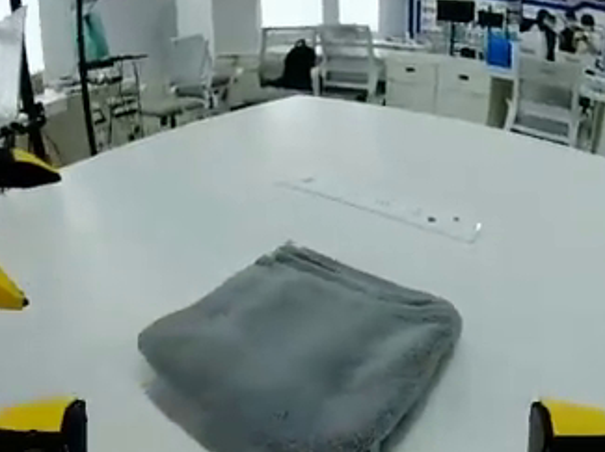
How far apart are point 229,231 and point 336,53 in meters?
2.702

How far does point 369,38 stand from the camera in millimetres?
2674

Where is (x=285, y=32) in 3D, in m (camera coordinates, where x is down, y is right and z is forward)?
(-1.546, -0.128, 2.872)

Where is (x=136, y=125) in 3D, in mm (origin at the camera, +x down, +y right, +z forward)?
(-844, -1377, 3005)

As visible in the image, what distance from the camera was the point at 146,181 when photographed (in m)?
0.612

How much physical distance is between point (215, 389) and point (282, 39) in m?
3.115

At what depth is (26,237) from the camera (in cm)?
46.0

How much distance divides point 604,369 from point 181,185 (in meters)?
0.592

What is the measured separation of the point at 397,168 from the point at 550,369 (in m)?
0.438

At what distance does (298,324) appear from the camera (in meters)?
0.271

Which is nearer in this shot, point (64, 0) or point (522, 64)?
point (522, 64)

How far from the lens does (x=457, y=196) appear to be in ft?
1.763

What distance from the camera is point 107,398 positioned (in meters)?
0.245

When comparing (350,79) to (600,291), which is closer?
(600,291)

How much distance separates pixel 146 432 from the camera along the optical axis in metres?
0.224

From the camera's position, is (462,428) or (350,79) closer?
(462,428)

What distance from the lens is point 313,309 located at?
283mm

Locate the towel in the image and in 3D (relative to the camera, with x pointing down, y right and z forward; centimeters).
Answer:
(313,356), at (8.4, 0.7, 24.4)
